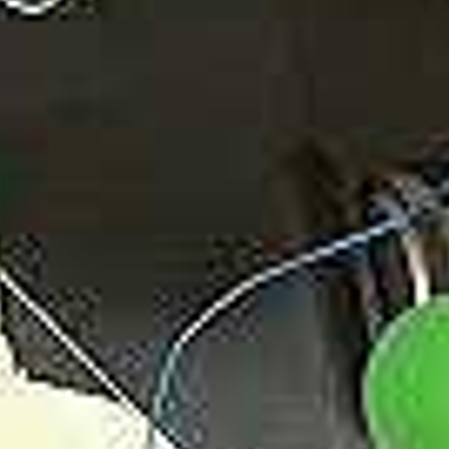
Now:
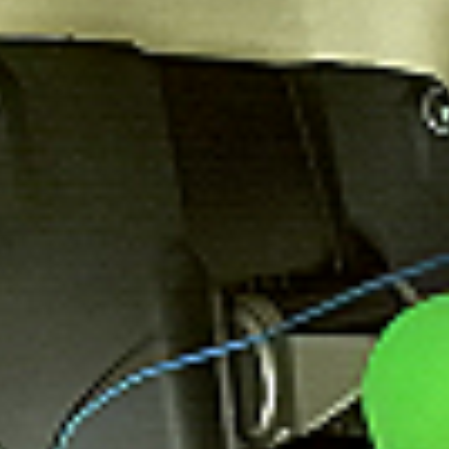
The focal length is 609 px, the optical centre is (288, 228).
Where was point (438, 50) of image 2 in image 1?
out of view
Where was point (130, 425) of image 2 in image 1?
[253, 343]
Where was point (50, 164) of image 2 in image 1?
[138, 42]
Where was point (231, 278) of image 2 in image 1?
[377, 165]
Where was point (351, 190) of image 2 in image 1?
out of view
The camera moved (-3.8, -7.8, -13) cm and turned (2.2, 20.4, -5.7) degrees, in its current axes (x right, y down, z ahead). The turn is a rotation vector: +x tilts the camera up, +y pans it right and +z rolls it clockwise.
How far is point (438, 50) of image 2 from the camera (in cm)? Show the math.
Same point in image 1: out of view, so can't triangulate
Estimated depth ≈ 116.4 cm
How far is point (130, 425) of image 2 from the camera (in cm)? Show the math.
Same point in image 1: (253, 343)
Lens distortion: small
With the camera's turn undone = (253, 343) rotated by (-2.2, -20.4, 5.7) degrees = (5, 364)
Parallax in x = 5 - 130 = -125 px
Pixels from centre = 5 - 288 = -283 px
Depth = (focal length × move right - pixels from centre × move ahead) / parallax = (609 × (-3.8) - (-283) × (-13)) / (-125) = (-2314.2 - 3679) / (-125) = -5993.2 / (-125) = 47.9 cm
